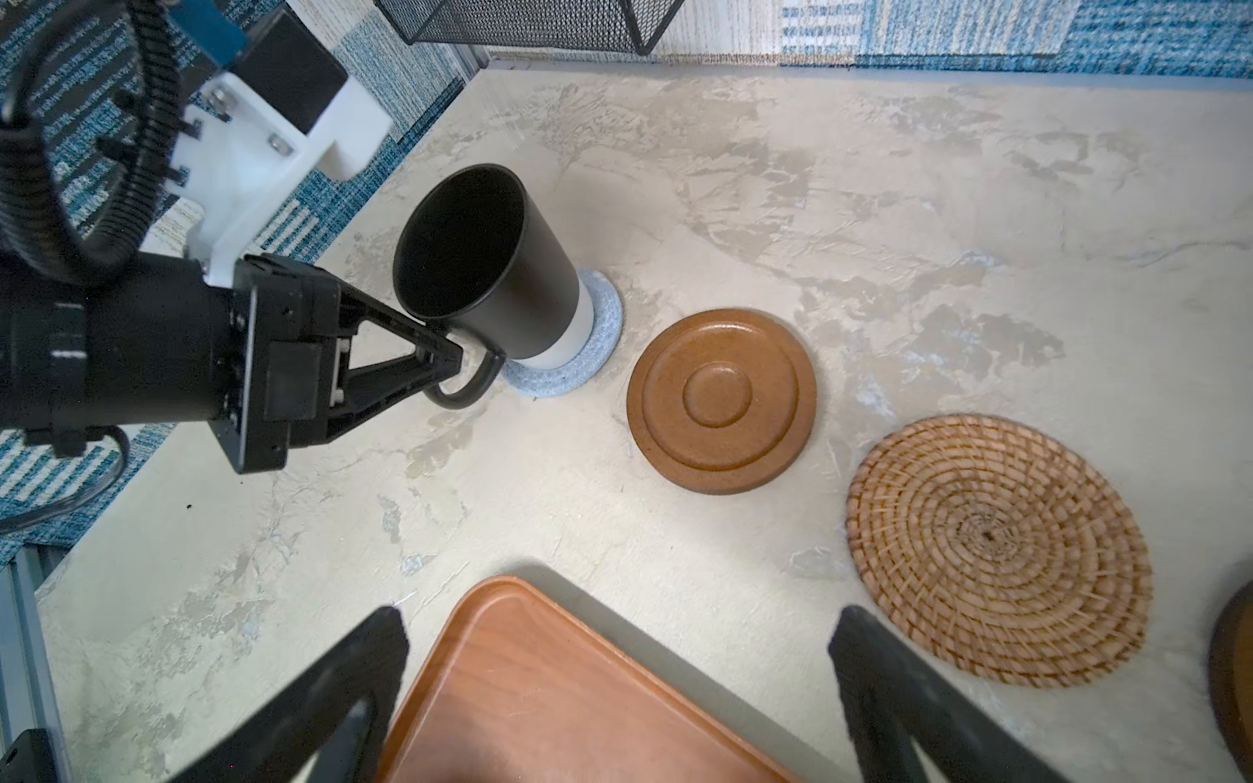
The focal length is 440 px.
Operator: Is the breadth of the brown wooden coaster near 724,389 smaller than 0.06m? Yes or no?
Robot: no
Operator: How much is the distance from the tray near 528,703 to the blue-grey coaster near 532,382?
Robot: 0.177m
